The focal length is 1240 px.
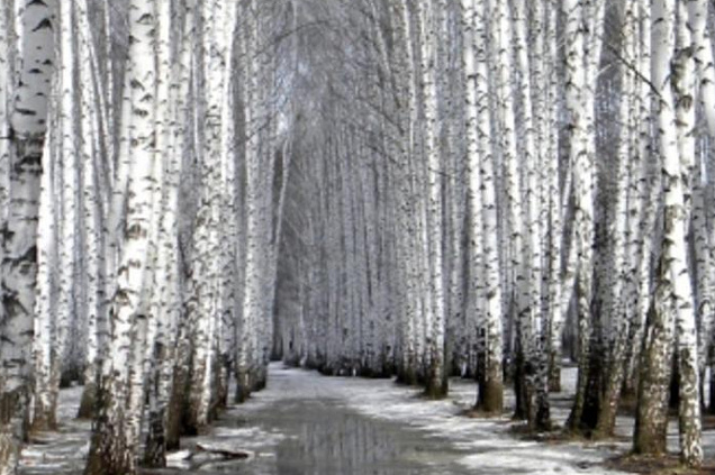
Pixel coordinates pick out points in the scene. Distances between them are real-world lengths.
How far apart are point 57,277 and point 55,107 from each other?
3.19m

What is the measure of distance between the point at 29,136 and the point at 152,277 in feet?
15.2

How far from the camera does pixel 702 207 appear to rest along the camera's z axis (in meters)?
19.4

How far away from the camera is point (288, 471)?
1469 cm

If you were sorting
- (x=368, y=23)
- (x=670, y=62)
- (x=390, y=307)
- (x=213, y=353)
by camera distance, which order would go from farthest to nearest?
(x=390, y=307), (x=368, y=23), (x=213, y=353), (x=670, y=62)

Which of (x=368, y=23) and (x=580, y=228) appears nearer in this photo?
(x=580, y=228)

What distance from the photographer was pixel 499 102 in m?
19.4

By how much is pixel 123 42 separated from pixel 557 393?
14730 millimetres

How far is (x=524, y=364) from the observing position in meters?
17.4

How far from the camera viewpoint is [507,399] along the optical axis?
84.7 ft

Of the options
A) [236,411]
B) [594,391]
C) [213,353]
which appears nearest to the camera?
[594,391]

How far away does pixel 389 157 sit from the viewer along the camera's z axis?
32317 mm

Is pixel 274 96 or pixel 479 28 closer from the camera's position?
pixel 479 28

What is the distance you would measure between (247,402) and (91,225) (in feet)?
29.7

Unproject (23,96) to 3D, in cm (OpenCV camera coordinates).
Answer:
(-229, -98, 881)

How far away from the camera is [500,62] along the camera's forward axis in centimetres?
1872

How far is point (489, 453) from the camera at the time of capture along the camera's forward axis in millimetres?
15365

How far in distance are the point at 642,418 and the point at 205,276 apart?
894cm

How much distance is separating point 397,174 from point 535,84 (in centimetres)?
1222

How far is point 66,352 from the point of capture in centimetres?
3863

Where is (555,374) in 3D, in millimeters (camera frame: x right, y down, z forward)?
(3568, 2469, 22103)

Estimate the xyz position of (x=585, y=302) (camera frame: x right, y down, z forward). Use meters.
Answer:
(3.21, 0.92, 17.32)

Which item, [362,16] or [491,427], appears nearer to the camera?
[491,427]
